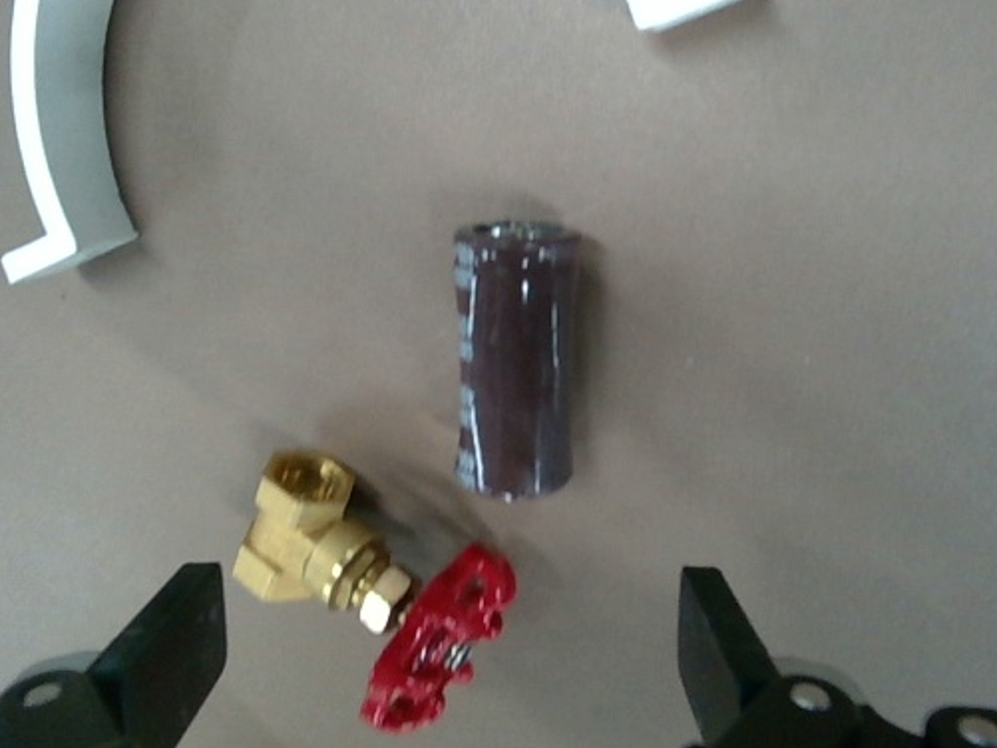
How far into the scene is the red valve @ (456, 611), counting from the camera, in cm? 18.0 cm
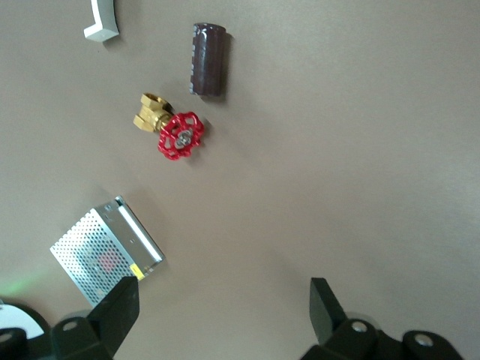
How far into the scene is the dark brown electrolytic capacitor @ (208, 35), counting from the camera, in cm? 25.5 cm
